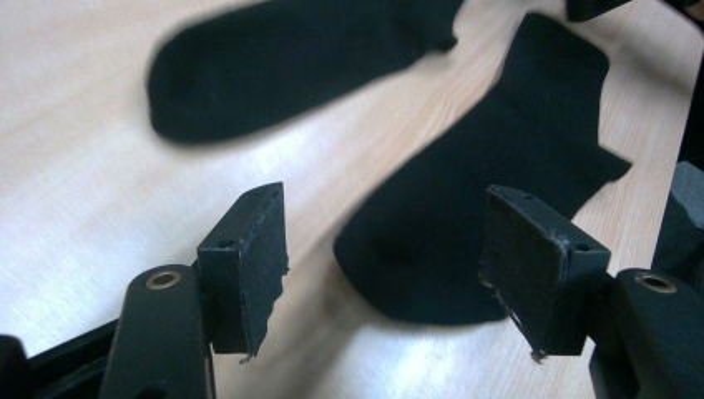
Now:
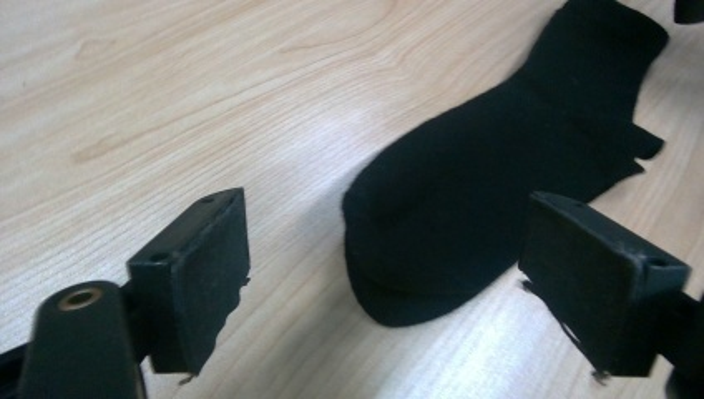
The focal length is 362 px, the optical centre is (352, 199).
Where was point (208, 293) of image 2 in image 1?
on the gripper
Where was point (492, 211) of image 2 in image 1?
[312, 66]
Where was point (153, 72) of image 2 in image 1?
out of view
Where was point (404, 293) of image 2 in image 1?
[207, 123]
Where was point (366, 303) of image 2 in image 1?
[164, 130]
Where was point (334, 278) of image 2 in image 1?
[133, 109]
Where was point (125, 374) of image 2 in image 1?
on the gripper
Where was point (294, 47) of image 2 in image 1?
out of view
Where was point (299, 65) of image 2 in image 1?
out of view
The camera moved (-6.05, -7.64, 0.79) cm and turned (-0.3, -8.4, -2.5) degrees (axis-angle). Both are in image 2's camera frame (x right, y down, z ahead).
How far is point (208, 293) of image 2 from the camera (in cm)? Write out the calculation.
Same point in image 1: it moves with the camera, so can't triangulate
Depth: about 7.8 cm
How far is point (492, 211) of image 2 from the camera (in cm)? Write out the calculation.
Same point in image 1: (312, 66)
Lens distortion: small
With the camera's turn undone = (312, 66) rotated by (0.3, 8.4, 2.5) degrees = (371, 64)
Disparity in y = 64 - 211 = -147 px
Pixels from centre = 64 - 199 = -135 px
Depth = (focal length * move down - pixels from centre * move ahead) / disparity = (362 * (-7.64) - (-135) * 0.79) / (-147) = (-2765.68 - (-106.65)) / (-147) = -2659.03 / (-147) = 18.1 cm
